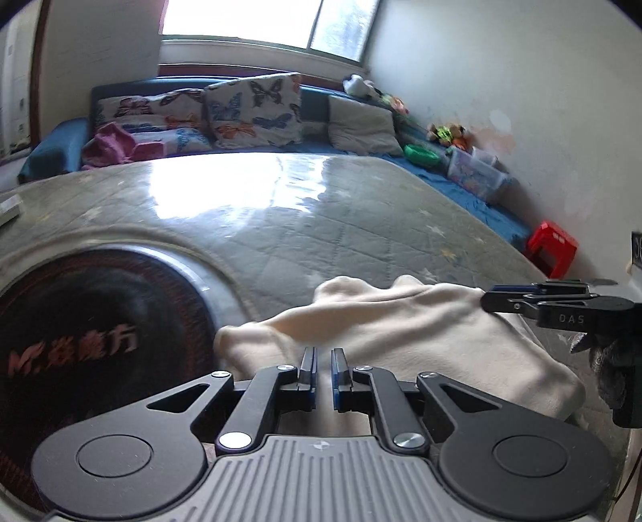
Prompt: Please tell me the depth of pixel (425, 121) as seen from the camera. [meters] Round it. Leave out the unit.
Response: 2.26

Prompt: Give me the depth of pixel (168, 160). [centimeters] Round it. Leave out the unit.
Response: 40

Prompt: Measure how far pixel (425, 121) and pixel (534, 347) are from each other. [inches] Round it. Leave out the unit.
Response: 104

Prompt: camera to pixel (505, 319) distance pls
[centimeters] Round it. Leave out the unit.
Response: 24

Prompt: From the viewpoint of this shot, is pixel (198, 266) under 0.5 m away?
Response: yes

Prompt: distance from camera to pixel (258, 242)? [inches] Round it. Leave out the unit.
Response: 11

